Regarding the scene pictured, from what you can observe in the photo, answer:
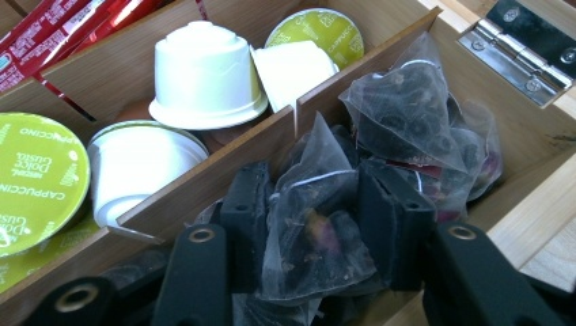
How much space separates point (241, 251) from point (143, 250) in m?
0.04

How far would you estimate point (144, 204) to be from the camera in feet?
0.30

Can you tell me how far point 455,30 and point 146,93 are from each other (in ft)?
0.45

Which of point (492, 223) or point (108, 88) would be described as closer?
point (492, 223)

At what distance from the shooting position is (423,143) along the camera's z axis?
0.334 ft

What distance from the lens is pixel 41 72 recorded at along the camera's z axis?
0.11 metres

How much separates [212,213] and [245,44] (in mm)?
70

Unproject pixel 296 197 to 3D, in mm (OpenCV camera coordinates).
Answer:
(3, 10, 84)

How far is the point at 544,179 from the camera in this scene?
9.0 centimetres

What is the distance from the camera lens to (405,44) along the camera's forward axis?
0.370 feet

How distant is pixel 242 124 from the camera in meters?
0.13

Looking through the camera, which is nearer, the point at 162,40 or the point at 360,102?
the point at 360,102

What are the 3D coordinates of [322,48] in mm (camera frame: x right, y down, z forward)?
(16, -53, 135)

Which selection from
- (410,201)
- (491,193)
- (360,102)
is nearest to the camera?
(410,201)

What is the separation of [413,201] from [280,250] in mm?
37

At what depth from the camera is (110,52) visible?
0.12 metres

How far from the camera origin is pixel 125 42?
0.12m

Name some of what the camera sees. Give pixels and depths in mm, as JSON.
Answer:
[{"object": "coffee capsules", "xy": [207, 75], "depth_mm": 113}, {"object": "hinge", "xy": [519, 52], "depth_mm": 107}, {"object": "wooden divider", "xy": [218, 166], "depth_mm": 99}]
